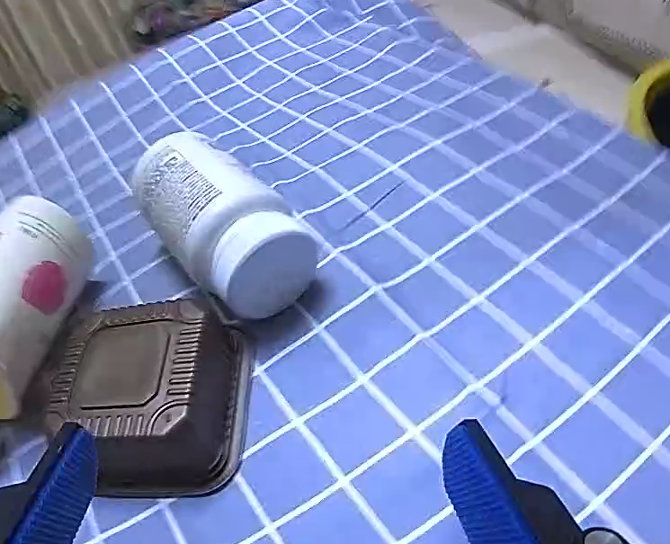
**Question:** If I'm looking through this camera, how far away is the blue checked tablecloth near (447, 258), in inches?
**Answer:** About 8.3 inches

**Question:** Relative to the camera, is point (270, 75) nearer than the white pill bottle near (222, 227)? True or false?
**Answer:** False

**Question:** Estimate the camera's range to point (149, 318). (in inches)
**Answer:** About 7.2 inches

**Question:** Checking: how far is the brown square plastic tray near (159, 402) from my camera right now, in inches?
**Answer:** About 6.3 inches

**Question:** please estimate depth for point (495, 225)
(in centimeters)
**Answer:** About 21.9 centimeters

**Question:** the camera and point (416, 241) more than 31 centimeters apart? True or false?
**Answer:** False

